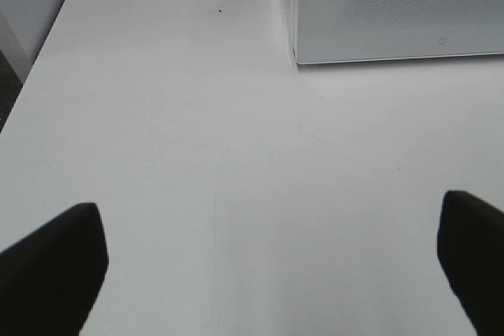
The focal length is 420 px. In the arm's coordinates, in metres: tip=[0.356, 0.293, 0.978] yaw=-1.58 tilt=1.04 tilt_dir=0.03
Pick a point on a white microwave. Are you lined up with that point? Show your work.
White microwave: at (367, 3)
Spot straight below the gripper: below the picture
Error right in the picture ≈ 0.096 m
Error up in the picture ≈ 0.357 m
Picture right, in the arm's axes = (cos(yaw), sin(yaw)) = (cos(-1.58), sin(-1.58)) = (-0.009, -1.000)
Picture up, in the arm's axes = (-sin(yaw), cos(yaw)) = (1.000, -0.009)
Move = error right · picture right + error up · picture up = 0.096 · (-0.009, -1.000) + 0.357 · (1.000, -0.009) = (0.356, -0.099) m
New position = tip + move = (0.356, 0.293) + (0.356, -0.099) = (0.712, 0.194) m
Length of the move = √(0.356² + (-0.099)²) = 0.370 m
Lined up (within 0.02 m)? 0.370 ≥ 0.02, so no
